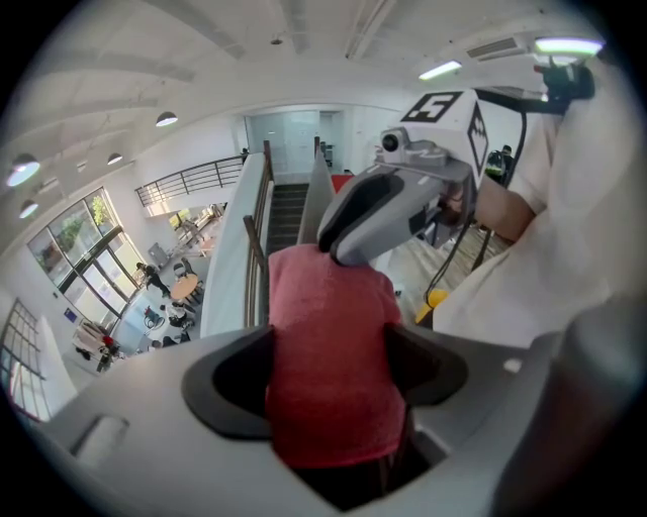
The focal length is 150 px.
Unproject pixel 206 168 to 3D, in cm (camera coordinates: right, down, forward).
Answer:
(-309.8, -223.8, 312.3)

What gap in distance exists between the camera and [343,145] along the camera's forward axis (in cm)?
420.5

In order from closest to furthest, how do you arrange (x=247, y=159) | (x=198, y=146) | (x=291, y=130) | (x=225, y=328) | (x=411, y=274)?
(x=411, y=274), (x=225, y=328), (x=247, y=159), (x=198, y=146), (x=291, y=130)

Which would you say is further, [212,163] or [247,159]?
[212,163]

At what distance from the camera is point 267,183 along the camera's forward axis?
3205 mm

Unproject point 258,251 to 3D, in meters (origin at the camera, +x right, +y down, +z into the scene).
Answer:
(-1.209, -0.009, 2.677)

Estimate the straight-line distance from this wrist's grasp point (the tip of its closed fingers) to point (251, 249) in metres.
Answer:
2.78

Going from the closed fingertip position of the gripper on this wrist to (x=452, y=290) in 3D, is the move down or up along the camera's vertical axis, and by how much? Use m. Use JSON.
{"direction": "down", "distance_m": 0.280}

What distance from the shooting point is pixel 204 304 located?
140.8 cm

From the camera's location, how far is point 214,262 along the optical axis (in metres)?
1.61

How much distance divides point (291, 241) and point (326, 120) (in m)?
4.38

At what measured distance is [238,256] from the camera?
83.77 inches

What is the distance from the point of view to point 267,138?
3885 mm

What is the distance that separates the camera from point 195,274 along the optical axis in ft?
11.78

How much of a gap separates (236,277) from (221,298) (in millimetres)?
434

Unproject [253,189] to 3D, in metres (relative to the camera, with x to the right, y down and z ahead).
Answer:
(-1.335, -1.197, 2.607)

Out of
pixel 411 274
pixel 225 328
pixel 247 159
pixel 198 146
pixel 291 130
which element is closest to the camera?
pixel 411 274

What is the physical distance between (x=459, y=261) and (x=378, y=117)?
3632 millimetres

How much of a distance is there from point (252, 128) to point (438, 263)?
561.0 cm

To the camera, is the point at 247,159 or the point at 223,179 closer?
the point at 247,159

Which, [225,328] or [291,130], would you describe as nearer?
[225,328]

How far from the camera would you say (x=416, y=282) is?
118.1cm

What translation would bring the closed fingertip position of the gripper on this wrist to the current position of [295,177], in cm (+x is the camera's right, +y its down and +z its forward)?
(-85.6, -233.1, 416.8)

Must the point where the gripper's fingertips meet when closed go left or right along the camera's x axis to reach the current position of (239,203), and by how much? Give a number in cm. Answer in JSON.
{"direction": "left", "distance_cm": 134.2}

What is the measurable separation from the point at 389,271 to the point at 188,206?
5463 mm

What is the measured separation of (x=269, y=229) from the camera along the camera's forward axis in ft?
10.51

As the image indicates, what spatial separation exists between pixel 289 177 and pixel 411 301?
4534mm
